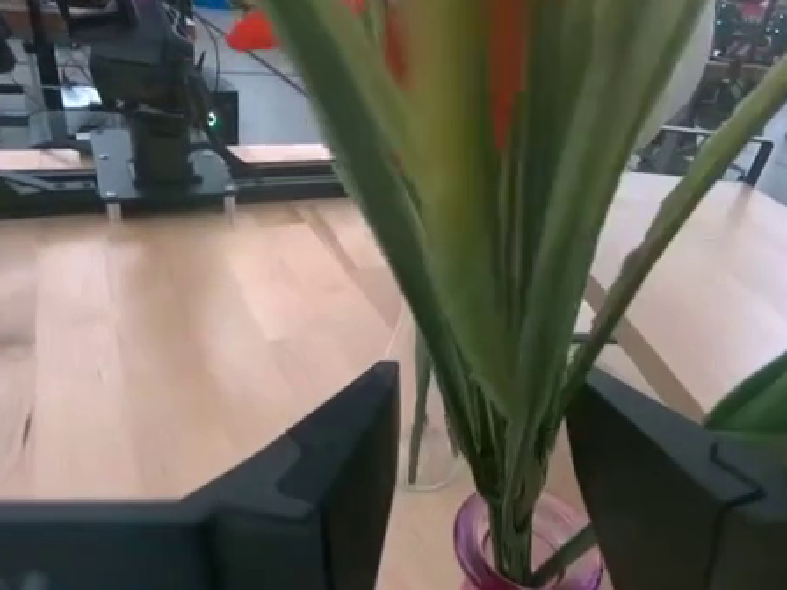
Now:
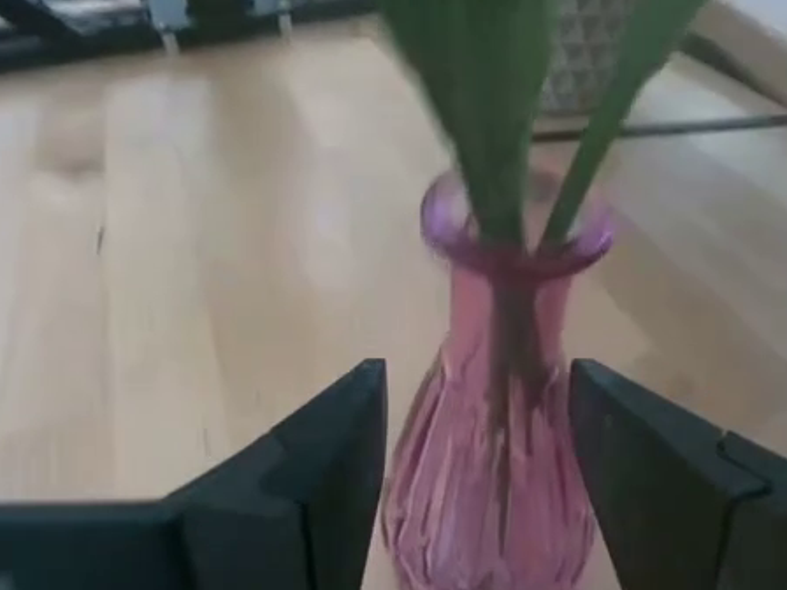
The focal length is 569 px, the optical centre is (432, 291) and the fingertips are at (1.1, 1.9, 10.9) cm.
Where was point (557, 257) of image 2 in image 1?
[552, 586]
